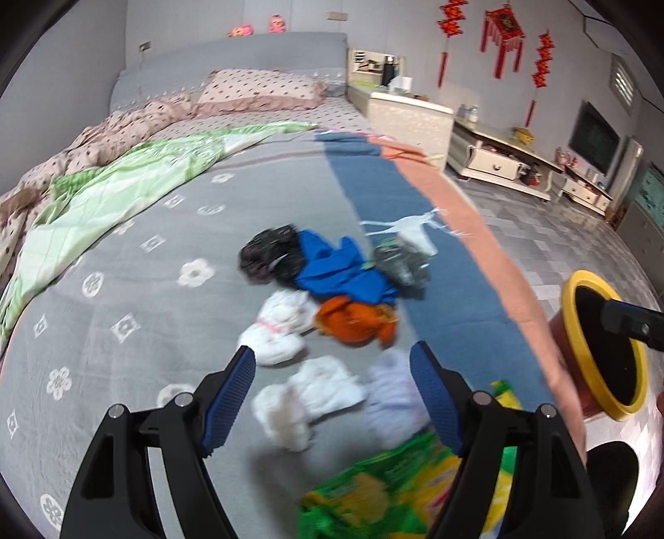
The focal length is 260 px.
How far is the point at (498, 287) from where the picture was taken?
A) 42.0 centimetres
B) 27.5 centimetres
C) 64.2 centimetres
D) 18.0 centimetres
B) 27.5 centimetres

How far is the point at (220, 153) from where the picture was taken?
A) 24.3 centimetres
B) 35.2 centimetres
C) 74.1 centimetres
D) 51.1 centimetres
D) 51.1 centimetres

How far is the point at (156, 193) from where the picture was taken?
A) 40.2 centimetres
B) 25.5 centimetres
A) 40.2 centimetres

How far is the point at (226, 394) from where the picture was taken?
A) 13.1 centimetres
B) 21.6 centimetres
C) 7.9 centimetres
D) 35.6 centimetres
C) 7.9 centimetres

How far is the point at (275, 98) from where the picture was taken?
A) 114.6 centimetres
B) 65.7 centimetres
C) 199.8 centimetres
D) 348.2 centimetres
A) 114.6 centimetres

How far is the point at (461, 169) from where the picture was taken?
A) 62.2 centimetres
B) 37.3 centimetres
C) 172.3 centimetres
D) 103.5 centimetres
C) 172.3 centimetres

